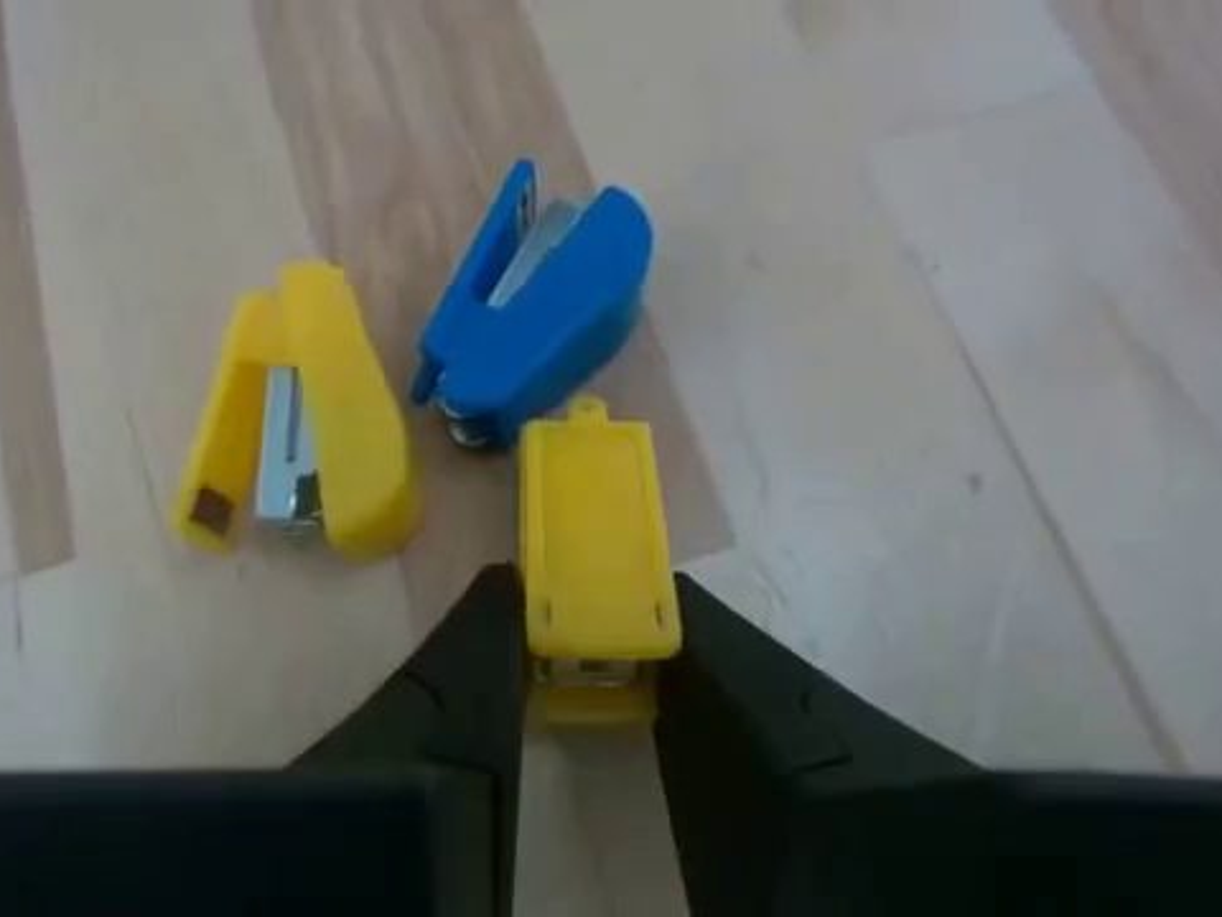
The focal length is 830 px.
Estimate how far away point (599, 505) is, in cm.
9.6
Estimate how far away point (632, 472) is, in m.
0.099
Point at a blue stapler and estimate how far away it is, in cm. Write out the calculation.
Position in the image: (533, 322)
Edge pixels: (466, 443), (604, 188)
Span in the image = √((604 − 466)² + (443 − 188)²) = 290 px
Actual span ≈ 3.9 cm
Distance from the camera = focal length × actual span ÷ span in the image = 830 × 3.9 ÷ 290 = 11.2 cm
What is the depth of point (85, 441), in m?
0.123
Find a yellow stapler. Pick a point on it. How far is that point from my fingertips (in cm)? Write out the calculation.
Where the fingertips would meet: at (588, 604), depth ≈ 10.9 cm
Yellow stapler: at (299, 436), depth ≈ 10.7 cm
Ahead = object depth − fingertip depth = 10.7 − 10.9 = -0.2 cm
Right of the fingertips ≈ -3.7 cm
Down from the fingertips ≈ -2.2 cm
Total distance = √(ahead² + right² + down²) = √((-0.2)² + (-3.7)² + (-2.2)²) = 4.3 cm
